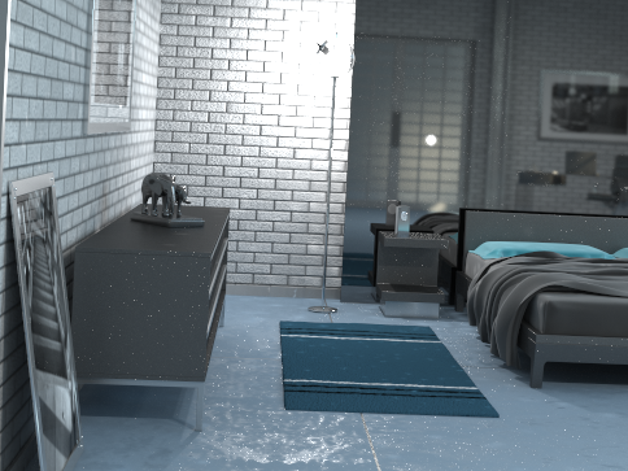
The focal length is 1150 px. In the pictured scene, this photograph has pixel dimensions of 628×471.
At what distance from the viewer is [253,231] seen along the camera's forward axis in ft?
25.7

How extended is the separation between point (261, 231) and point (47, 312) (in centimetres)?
412

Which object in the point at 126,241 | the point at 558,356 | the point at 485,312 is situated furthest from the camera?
the point at 485,312

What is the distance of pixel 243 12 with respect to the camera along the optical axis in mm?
7679

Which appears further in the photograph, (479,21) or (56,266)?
(479,21)

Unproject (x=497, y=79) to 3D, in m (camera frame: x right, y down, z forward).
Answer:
(1.23, -1.04, 7.64)

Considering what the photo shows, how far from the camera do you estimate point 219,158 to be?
7.77 metres

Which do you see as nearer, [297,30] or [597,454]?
[597,454]

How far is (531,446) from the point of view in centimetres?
447

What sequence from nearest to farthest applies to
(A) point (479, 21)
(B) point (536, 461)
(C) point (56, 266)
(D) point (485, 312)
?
(C) point (56, 266) < (B) point (536, 461) < (D) point (485, 312) < (A) point (479, 21)

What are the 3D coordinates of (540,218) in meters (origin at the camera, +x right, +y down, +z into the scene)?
(1.50, -0.11, 7.60)

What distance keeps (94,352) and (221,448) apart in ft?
2.01

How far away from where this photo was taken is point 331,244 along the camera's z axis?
7862 millimetres

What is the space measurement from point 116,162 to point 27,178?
2211 millimetres

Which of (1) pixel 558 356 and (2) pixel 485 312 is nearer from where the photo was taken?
(1) pixel 558 356

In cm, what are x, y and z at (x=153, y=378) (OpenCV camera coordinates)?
(-61, 54, 443)

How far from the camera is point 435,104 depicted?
7641 millimetres

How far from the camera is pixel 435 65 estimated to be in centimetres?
762

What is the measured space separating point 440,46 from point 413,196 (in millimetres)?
1024

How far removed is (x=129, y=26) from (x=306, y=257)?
250cm

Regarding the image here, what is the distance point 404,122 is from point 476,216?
785mm

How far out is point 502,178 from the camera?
25.3 ft

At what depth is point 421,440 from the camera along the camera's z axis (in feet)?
14.7
